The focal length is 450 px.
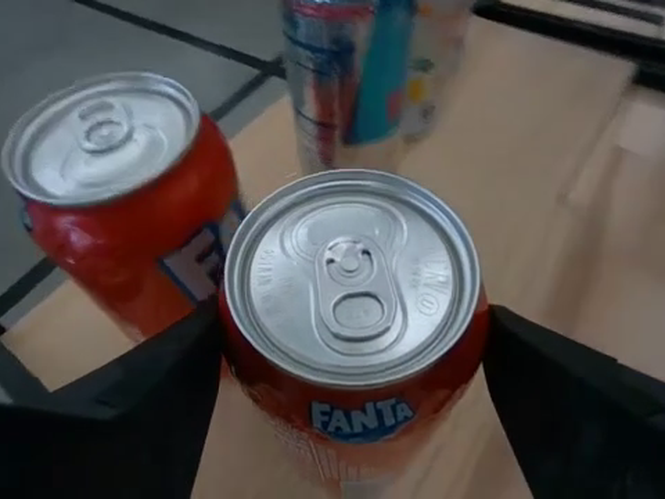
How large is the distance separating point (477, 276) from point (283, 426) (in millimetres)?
52

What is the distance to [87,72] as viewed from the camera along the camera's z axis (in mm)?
2039

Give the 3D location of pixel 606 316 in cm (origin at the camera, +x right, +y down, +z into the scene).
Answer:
(22.5, 5.5, 37.2)

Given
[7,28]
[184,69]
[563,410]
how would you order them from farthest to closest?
[7,28] > [184,69] > [563,410]

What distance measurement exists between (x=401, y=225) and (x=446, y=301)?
0.02m

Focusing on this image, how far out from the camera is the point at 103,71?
2.04 meters

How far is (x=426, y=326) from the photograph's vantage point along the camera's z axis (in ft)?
0.29

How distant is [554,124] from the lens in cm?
29.3

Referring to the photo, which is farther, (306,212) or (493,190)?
(493,190)

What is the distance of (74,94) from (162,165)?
0.05 m

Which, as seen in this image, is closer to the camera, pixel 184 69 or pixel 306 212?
pixel 306 212

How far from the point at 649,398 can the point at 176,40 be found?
2463 mm

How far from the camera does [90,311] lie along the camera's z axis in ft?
0.74

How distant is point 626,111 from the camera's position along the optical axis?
51.2 cm

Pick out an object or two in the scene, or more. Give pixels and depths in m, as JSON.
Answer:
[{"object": "can", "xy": [351, 283], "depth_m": 0.093}]

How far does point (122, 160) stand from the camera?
0.433 ft

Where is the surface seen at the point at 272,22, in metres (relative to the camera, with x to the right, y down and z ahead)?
(-0.299, -1.118, 2.208)

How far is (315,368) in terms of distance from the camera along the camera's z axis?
0.273ft
